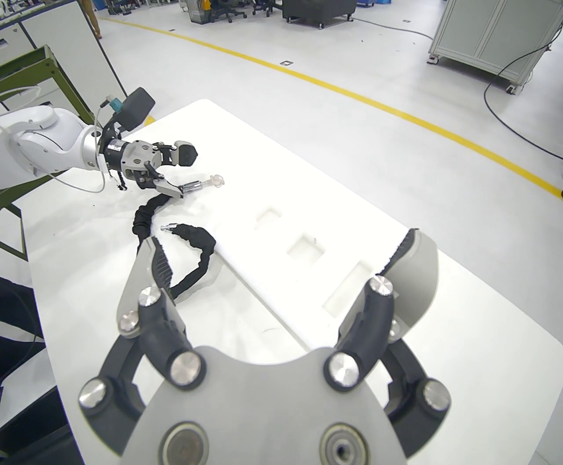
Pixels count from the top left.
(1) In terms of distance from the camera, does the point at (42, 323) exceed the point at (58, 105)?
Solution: no
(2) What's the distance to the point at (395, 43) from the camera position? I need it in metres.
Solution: 2.45
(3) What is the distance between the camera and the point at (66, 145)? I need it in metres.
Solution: 0.33
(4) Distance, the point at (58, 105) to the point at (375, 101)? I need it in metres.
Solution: 2.44
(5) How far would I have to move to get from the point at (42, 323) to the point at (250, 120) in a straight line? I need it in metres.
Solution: 1.73
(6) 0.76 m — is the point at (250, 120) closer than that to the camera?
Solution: no
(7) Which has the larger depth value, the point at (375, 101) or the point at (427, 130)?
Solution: point at (375, 101)
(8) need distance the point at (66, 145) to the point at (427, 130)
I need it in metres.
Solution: 1.94
